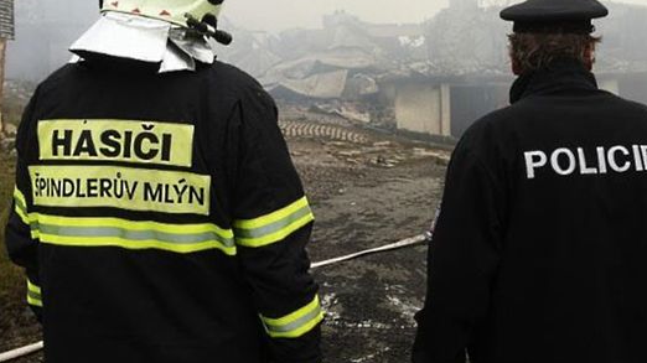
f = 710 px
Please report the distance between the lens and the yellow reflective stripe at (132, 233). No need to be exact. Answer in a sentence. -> The range from the camera to the yellow reflective stripe at (132, 233) is 5 feet.
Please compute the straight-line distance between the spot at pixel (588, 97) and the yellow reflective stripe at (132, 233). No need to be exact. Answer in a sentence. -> The 3D distance between the spot at pixel (588, 97) and the yellow reflective stripe at (132, 233) comes to 3 feet.
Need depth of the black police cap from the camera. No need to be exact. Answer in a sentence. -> The estimated depth of the black police cap from the camera is 5 feet.
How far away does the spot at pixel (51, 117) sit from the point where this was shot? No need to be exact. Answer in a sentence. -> The spot at pixel (51, 117) has a depth from the camera of 5 feet.
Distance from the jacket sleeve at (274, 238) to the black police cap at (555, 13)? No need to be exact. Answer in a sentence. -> The distance from the black police cap at (555, 13) to the jacket sleeve at (274, 238) is 3 feet.
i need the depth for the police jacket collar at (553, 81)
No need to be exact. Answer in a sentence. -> Relative to the camera, the police jacket collar at (553, 81) sits at a depth of 5 feet.
